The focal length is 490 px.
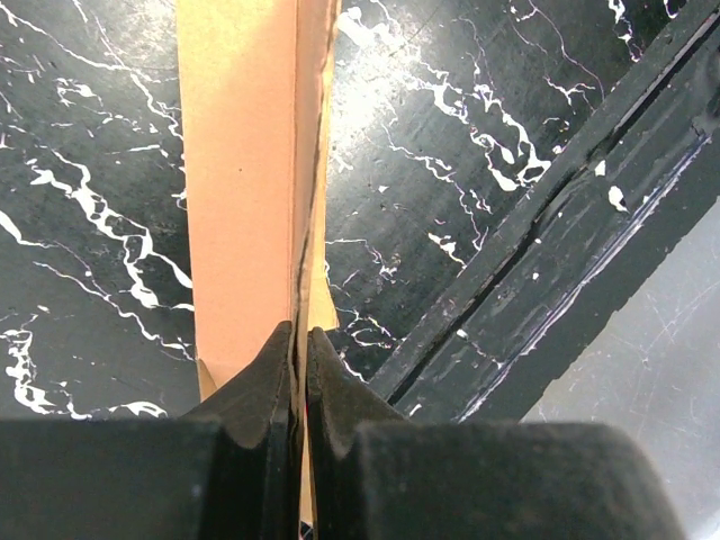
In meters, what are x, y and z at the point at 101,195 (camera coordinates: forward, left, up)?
(0.285, 0.160, 0.046)

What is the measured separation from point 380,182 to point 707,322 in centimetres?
37.4

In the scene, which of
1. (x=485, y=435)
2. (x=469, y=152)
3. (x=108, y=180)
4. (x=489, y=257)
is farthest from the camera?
(x=489, y=257)

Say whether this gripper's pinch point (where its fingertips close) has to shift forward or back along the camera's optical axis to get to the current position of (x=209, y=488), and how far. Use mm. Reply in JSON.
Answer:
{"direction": "back", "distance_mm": 115}

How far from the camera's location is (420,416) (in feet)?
1.409

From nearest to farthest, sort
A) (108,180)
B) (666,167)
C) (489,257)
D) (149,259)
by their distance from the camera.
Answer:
(108,180), (149,259), (489,257), (666,167)

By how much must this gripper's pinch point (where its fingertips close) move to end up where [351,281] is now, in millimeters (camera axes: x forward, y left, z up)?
(214, -11, 10)

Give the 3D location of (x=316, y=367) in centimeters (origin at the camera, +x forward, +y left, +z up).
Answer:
(10.3, 0.9, -2.1)

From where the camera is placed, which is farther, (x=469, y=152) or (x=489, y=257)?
(x=489, y=257)

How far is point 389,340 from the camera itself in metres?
0.391

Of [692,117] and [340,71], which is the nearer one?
[340,71]

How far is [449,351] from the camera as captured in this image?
0.418 m

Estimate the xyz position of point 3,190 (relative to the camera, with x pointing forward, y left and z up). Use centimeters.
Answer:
(26.6, 21.1, 4.7)

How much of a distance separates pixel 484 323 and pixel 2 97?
14.74 inches

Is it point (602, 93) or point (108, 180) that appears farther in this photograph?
point (602, 93)

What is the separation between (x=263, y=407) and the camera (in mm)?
81

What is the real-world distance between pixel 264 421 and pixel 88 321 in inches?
11.25

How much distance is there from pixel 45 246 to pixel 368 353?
241 millimetres

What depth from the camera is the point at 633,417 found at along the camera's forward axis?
515 millimetres

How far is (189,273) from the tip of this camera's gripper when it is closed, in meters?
0.199

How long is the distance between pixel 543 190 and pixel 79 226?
13.25 inches

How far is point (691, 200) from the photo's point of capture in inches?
17.54

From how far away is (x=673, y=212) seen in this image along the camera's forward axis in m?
0.443

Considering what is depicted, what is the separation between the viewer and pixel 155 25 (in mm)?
268

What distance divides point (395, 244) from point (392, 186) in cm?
4.4

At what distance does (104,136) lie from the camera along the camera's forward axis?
0.907 feet

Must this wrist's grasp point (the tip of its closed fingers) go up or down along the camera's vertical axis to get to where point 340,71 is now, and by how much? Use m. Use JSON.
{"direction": "up", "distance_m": 0.145}
